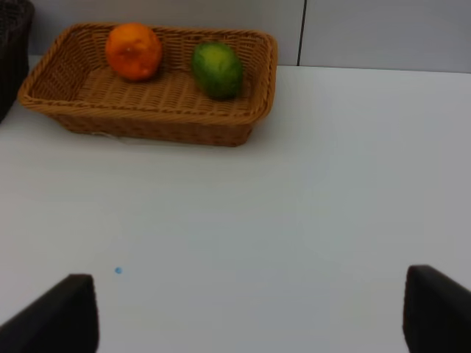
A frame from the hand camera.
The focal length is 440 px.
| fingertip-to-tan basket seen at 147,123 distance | 424 millimetres |
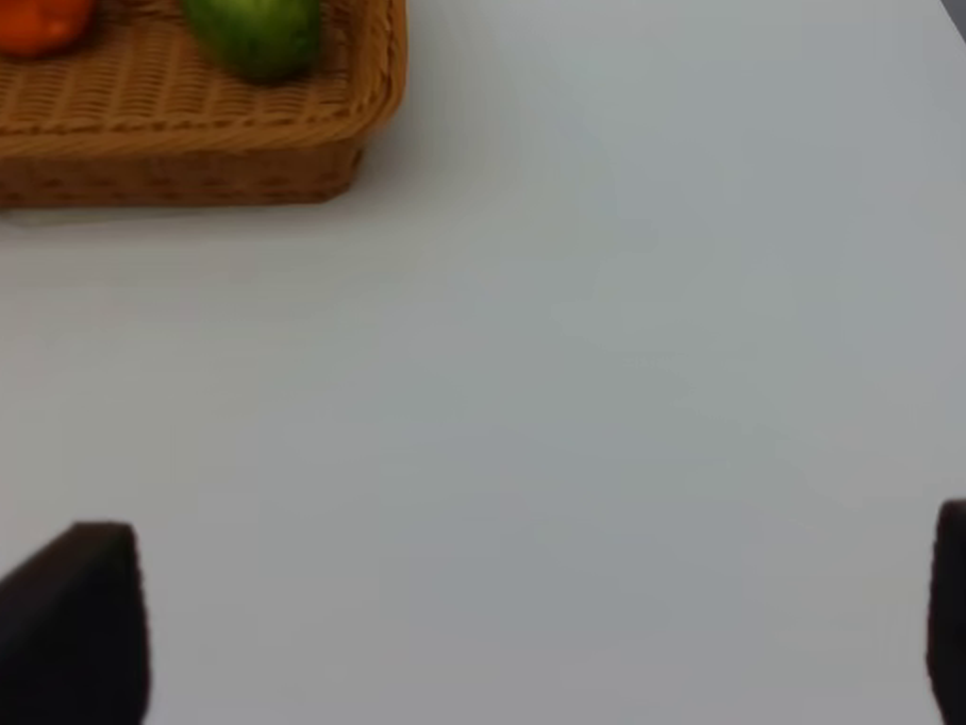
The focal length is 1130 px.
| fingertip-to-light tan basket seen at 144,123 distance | 402 millimetres |
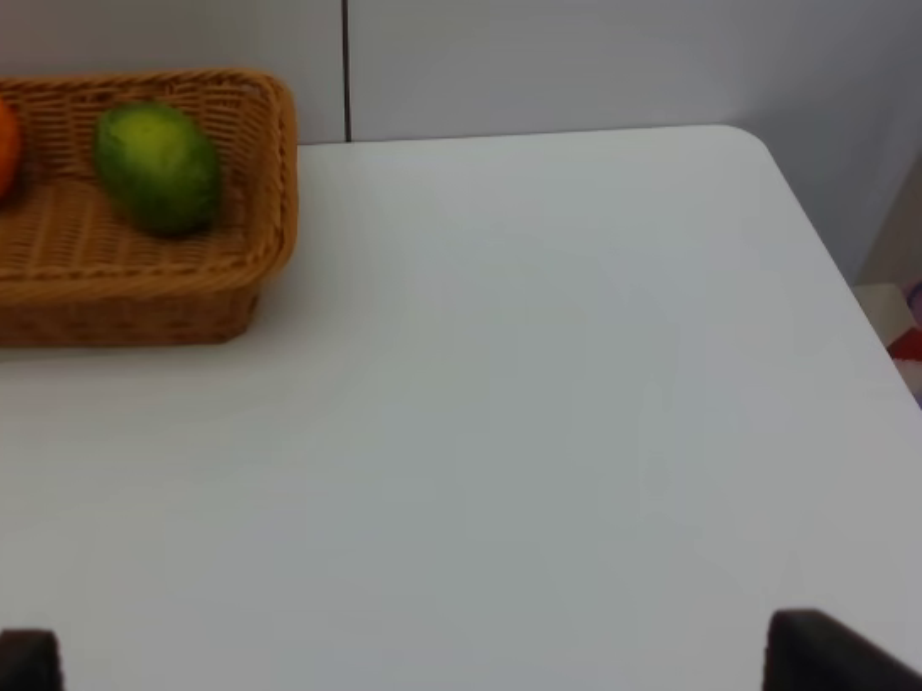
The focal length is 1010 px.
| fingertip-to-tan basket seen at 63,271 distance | 401 millimetres |
